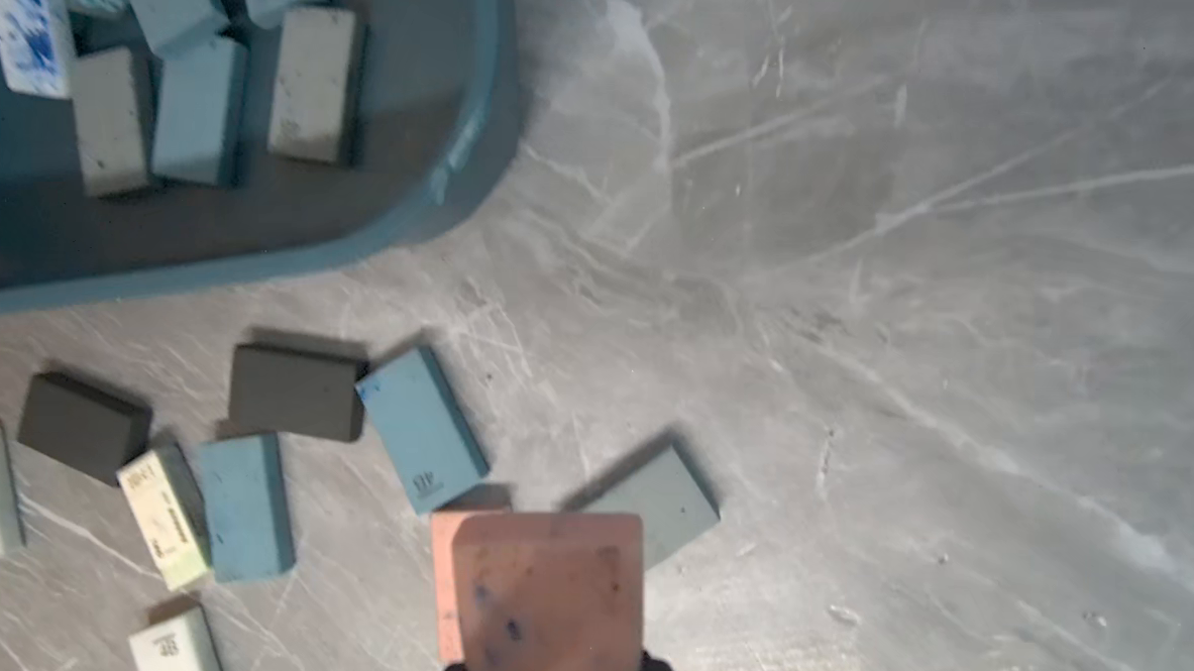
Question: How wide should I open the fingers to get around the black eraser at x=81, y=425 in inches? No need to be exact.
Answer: Around 1 inch across.

